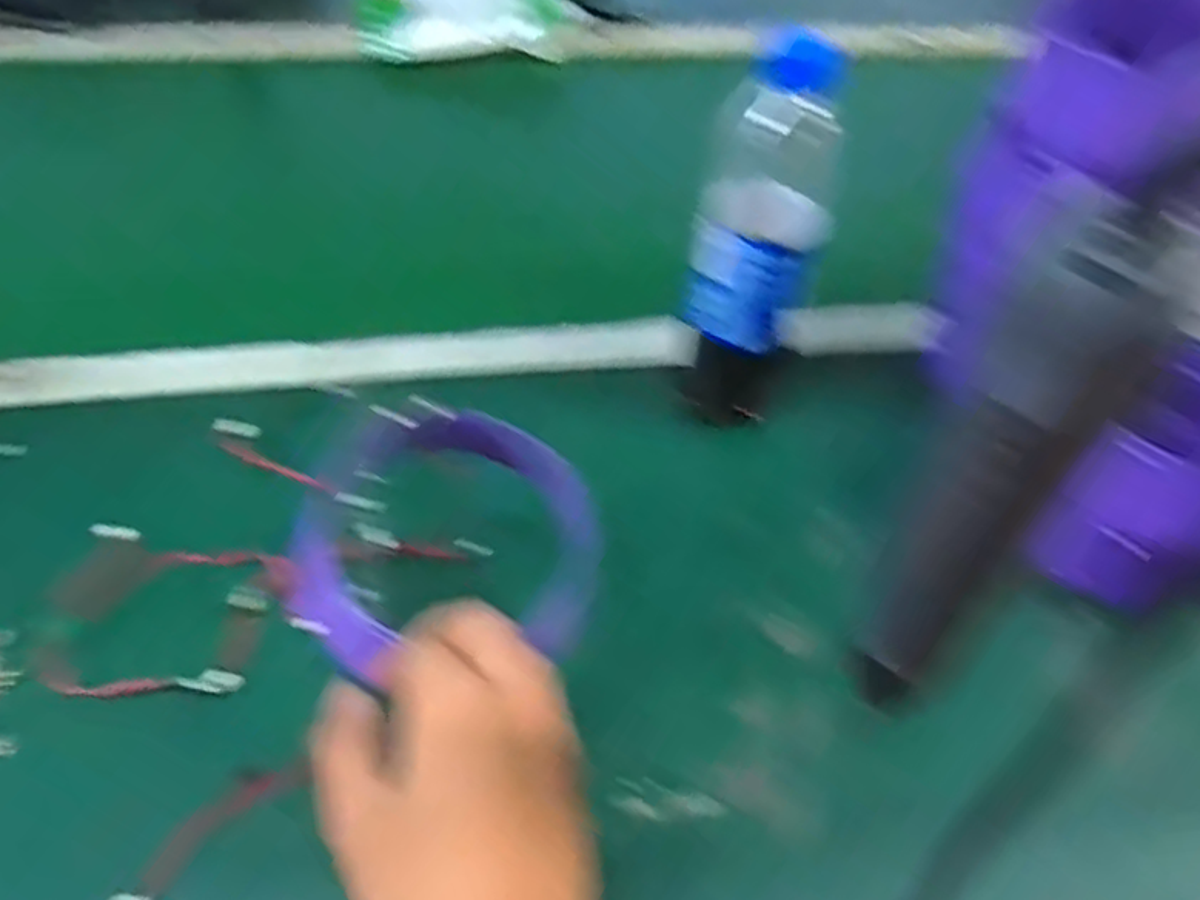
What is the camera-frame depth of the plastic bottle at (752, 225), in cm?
54.9
